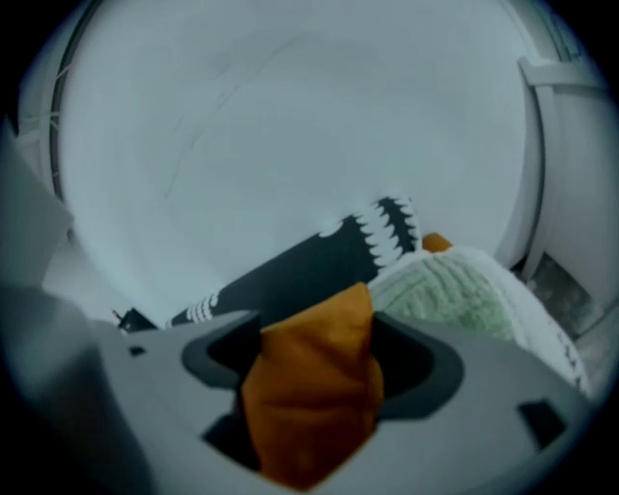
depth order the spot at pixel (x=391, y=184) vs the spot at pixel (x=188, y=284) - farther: The spot at pixel (x=188, y=284)
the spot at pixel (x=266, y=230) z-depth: 0.294 meters
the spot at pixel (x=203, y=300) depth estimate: 0.454 meters
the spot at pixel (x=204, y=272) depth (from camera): 0.400 meters
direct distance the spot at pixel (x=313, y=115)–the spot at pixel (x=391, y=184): 0.168 meters
